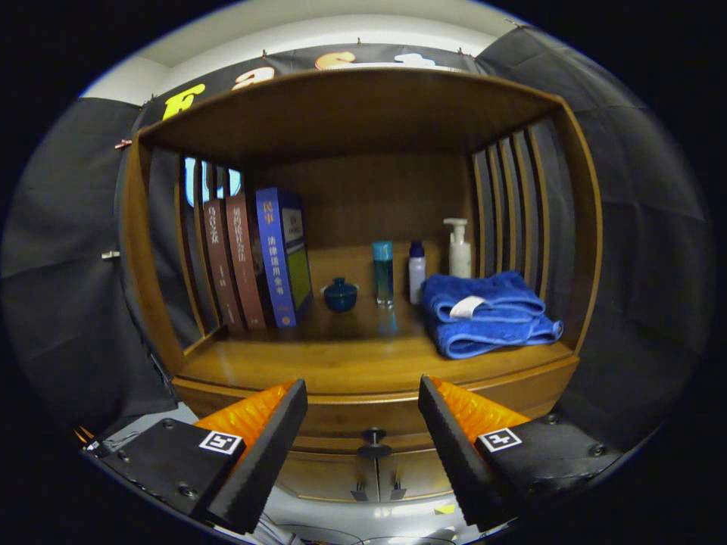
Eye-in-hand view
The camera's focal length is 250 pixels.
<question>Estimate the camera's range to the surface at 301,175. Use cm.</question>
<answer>I'd say 53.3 centimeters.</answer>
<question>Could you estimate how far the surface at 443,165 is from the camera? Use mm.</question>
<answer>Depth: 516 millimeters.</answer>
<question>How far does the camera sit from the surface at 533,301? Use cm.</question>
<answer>Maybe 29.5 centimeters.</answer>
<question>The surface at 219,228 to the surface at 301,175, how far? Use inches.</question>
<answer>Roughly 10.1 inches.</answer>
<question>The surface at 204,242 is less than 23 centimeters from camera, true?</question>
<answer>no</answer>
